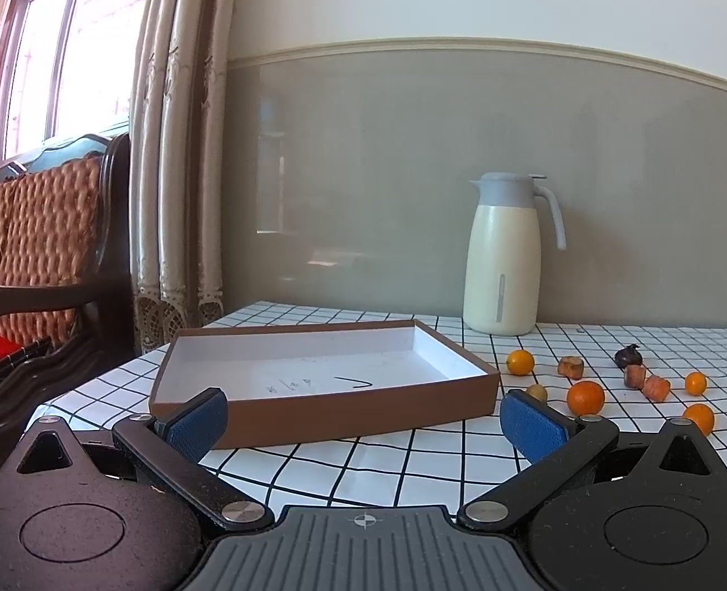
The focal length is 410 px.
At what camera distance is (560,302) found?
2.542ft

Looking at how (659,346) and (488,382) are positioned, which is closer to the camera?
(488,382)

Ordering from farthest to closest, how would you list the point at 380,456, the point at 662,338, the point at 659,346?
the point at 662,338 → the point at 659,346 → the point at 380,456

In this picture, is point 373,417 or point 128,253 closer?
point 373,417

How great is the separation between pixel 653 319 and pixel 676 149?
0.372 meters

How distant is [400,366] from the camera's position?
1.760 ft

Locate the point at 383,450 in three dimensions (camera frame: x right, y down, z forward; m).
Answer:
(0.018, 0.135, 0.346)

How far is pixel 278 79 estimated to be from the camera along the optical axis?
83.0cm

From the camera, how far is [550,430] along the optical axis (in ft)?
0.334

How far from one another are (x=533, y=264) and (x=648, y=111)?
0.458 metres

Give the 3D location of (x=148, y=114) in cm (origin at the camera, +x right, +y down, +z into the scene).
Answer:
(-45.8, -38.4, 73.6)

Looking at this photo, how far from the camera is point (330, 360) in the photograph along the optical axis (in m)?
0.549

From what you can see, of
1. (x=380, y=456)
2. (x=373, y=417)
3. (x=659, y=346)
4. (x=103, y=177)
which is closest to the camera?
(x=380, y=456)

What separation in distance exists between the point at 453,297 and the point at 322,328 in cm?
35.6

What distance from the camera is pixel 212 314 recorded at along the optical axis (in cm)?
87.2

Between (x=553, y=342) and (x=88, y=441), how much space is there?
2.242ft

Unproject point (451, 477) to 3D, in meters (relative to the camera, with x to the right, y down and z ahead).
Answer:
(0.070, 0.145, 0.304)

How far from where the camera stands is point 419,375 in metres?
0.512

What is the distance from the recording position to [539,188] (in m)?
0.657

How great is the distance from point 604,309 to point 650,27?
0.667m

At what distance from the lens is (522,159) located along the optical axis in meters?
0.749

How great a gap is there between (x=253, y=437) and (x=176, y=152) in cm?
66.0

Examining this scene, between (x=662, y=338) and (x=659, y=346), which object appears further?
(x=662, y=338)
